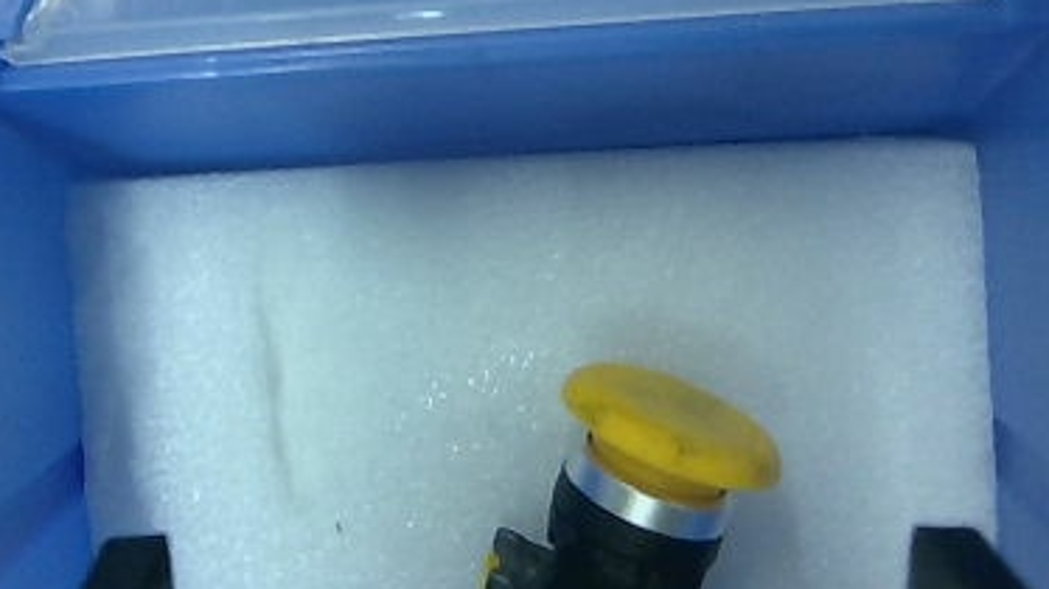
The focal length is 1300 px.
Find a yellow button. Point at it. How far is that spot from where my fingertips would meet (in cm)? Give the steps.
Where the fingertips would meet: at (532, 572), depth ≈ 16.0 cm
Yellow button: at (668, 438), depth ≈ 20.9 cm
Forward = object depth − fingertip depth = 20.9 − 16.0 = 4.9 cm
Right of the fingertips ≈ 2.6 cm
Down from the fingertips ≈ -0.4 cm
Straight-line distance = √(forward² + right² + down²) = √(4.9² + 2.6² + (-0.4)²) = 5.6 cm
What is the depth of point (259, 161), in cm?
25.0
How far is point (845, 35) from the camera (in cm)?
20.5
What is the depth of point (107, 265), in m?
0.254
